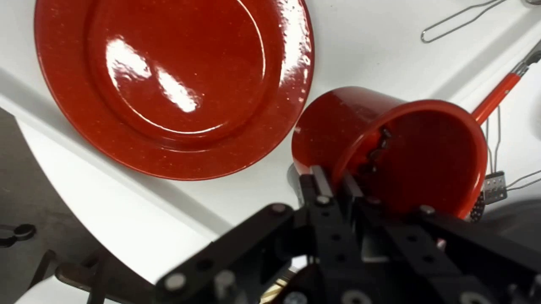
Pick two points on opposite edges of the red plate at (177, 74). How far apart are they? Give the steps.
True span ≈ 25.4 cm
Opposite edges: (50, 90), (308, 90)
Span in the image = 308 - 50 = 258 px
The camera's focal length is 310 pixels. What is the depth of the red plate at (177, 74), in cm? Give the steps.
Depth = focal length * true span / span in the image = 310 * 25.4 / 258 = 30.5 cm
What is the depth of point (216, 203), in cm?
39.7
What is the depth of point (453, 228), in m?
0.11
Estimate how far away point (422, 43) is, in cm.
32.9
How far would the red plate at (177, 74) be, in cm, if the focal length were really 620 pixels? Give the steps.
Depth = focal length * true span / span in the image = 620 * 25.4 / 258 = 61.0 cm
